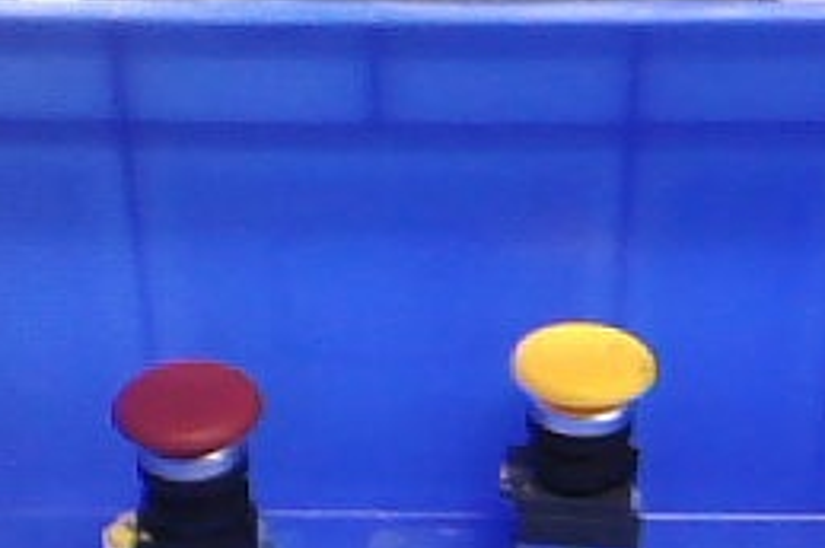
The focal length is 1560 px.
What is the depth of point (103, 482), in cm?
47.0
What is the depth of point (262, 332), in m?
0.444
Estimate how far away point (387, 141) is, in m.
0.415
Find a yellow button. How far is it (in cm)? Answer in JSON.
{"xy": [578, 374], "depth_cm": 40.1}
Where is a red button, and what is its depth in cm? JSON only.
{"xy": [189, 412], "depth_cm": 39.1}
